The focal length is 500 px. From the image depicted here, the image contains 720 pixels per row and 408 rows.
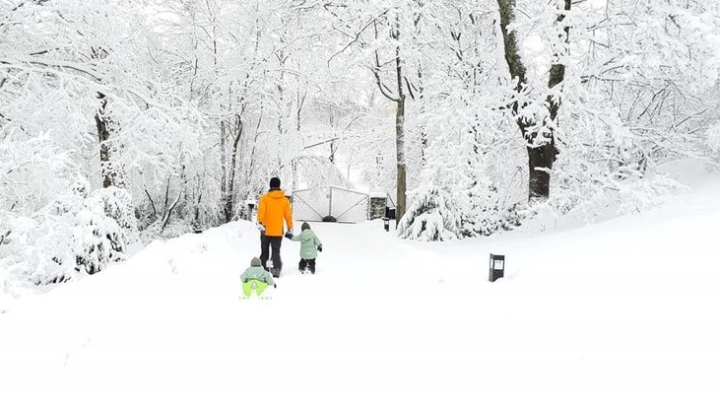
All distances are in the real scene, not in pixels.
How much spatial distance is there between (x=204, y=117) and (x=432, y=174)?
6521 mm

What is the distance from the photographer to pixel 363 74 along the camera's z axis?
18.3m

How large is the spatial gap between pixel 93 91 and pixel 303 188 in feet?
50.2

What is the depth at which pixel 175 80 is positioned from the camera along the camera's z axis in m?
19.3

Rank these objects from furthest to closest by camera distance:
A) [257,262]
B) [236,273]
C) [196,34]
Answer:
[196,34]
[236,273]
[257,262]

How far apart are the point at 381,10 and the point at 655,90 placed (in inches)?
270

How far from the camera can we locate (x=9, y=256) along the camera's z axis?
7.51 metres

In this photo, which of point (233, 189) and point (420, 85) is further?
point (233, 189)

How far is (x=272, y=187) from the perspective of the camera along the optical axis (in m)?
8.47

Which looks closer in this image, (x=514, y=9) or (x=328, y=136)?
(x=514, y=9)

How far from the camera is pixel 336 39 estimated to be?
16469 millimetres

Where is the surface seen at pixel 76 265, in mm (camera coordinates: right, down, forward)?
(-4876, 1058, 8552)

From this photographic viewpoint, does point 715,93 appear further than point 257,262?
Yes

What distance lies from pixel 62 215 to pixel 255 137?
1381 cm

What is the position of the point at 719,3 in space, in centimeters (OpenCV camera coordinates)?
(626, -349, 870)

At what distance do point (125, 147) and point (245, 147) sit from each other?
10301 millimetres

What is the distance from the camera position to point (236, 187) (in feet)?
71.1

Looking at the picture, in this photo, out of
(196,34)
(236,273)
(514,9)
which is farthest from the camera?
(196,34)

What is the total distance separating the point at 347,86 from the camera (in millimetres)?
24422

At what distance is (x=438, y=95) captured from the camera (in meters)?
15.4

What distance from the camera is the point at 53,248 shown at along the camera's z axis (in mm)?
7508

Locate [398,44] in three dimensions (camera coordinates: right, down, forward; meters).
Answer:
(0.99, -4.09, 12.81)

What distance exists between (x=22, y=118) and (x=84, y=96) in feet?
7.08
